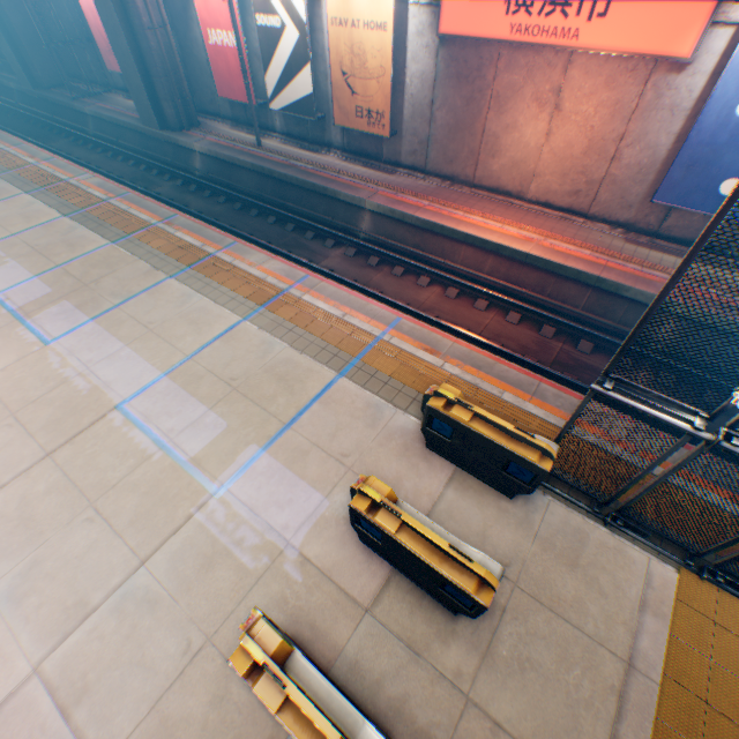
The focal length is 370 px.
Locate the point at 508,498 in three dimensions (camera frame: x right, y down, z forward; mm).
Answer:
(2293, 2122, 6090)

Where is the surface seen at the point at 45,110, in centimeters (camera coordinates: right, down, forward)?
(-2106, -1686, 2403)

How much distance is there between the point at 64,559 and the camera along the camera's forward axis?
5.52 m

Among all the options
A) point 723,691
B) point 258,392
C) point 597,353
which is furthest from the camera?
point 597,353

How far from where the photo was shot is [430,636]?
4.88 metres

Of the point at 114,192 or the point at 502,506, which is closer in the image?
the point at 502,506

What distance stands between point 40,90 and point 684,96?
113ft

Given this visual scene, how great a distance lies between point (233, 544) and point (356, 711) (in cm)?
291

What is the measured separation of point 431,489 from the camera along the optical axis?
6199 millimetres

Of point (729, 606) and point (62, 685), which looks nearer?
point (62, 685)

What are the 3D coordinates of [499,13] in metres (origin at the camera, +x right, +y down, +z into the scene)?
(3.54, -9.70, 10.06)

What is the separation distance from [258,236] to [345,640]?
13259mm

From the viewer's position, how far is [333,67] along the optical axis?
1322 centimetres

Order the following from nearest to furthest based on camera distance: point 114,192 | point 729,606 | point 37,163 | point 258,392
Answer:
point 729,606
point 258,392
point 114,192
point 37,163

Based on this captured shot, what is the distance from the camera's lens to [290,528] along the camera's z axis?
5.79m

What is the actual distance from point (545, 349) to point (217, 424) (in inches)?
332

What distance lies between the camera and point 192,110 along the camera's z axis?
1798cm

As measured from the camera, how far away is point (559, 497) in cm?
612

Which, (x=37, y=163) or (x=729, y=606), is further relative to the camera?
(x=37, y=163)

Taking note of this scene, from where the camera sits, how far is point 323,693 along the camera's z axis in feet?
12.0

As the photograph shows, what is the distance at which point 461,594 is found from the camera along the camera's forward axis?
4.32 m

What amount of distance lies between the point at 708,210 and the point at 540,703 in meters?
11.8

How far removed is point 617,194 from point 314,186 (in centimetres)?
1031
